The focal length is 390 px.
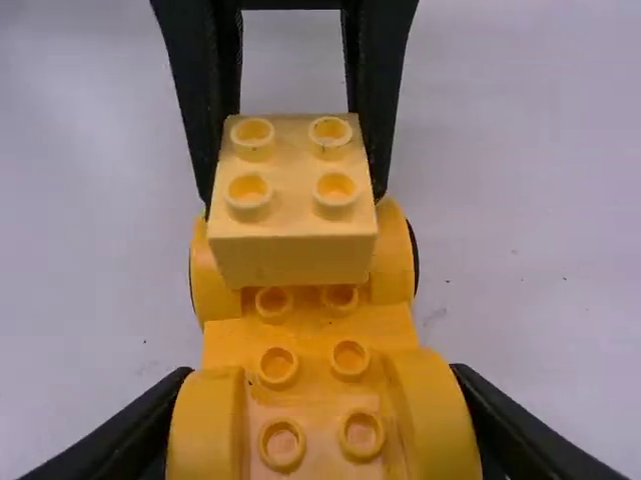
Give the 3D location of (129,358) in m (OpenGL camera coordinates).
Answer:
(-0.055, -0.033, -0.112)

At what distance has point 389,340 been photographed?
0.304 ft

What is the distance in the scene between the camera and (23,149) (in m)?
0.170

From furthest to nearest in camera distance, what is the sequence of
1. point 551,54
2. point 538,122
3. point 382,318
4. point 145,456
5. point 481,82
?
point 551,54 → point 481,82 → point 538,122 → point 382,318 → point 145,456

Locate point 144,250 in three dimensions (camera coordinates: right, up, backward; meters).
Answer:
(-0.062, -0.002, -0.136)

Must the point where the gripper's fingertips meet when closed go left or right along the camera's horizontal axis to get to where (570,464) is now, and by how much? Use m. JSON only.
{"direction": "right", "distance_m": 0.034}

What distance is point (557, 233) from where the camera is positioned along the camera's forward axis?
0.467 feet

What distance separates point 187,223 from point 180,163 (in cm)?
3.5

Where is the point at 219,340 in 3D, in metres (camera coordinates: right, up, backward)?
(-0.024, -0.023, -0.092)

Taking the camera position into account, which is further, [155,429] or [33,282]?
[33,282]

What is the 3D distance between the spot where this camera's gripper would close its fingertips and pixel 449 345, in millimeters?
42

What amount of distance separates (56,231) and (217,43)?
0.097 meters

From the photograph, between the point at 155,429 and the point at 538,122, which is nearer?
the point at 155,429

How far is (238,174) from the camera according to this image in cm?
7.9

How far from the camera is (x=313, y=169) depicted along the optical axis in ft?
0.274

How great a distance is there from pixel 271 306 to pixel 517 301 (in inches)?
3.15

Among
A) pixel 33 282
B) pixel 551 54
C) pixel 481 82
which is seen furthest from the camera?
pixel 551 54

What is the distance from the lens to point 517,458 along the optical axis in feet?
0.203

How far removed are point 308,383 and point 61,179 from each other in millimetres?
138

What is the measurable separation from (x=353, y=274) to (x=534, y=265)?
8.1cm

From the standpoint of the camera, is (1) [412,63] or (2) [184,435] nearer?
(2) [184,435]

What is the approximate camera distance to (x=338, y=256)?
0.263ft

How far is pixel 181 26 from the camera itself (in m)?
0.078

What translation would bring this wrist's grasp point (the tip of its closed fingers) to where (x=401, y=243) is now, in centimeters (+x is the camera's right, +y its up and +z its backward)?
(1.9, 3.5, -0.5)

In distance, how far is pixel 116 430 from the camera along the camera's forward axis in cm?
6.4

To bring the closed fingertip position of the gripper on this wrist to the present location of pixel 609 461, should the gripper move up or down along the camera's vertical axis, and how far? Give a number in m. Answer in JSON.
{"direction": "down", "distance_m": 0.019}

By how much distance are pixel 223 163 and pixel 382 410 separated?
0.061 meters
